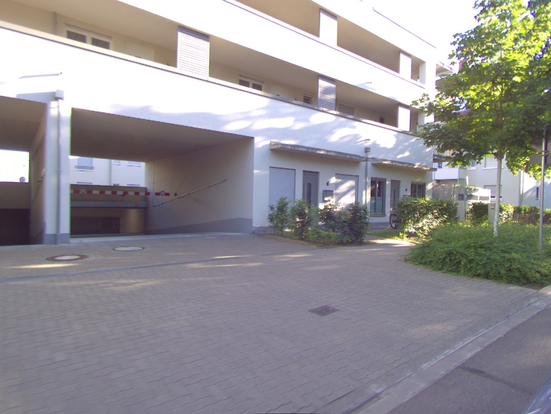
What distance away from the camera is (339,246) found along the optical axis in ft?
33.0

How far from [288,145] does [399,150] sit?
864cm

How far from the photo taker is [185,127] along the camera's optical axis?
12.1m

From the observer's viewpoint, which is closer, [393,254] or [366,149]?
[393,254]

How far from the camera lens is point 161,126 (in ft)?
39.6

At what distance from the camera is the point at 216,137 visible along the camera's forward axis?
45.4 ft

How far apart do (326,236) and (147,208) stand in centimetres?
1678

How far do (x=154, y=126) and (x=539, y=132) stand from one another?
1128 cm

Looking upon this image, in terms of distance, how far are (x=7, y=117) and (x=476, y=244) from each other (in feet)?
46.4

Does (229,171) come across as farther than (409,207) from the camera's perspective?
Yes

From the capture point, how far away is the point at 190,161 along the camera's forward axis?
709 inches

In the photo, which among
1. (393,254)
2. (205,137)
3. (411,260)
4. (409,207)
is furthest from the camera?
(205,137)

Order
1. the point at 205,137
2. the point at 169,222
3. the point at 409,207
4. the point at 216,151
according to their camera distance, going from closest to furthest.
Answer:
the point at 409,207 → the point at 205,137 → the point at 216,151 → the point at 169,222

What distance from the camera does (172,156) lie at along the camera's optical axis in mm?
20053

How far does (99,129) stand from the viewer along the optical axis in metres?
12.9

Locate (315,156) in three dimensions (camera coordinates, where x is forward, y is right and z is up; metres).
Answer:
(15.02, 1.78, 2.13)

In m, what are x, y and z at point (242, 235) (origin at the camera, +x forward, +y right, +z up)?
(12.17, -1.15, -0.97)

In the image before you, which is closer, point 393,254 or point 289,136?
point 393,254

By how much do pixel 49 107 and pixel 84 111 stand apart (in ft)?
3.69

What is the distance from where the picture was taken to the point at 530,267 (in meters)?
6.42

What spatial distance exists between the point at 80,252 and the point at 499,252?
9.23 m

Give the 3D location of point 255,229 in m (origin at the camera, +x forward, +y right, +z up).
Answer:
(13.23, -0.78, -0.85)

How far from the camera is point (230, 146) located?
14.7 metres
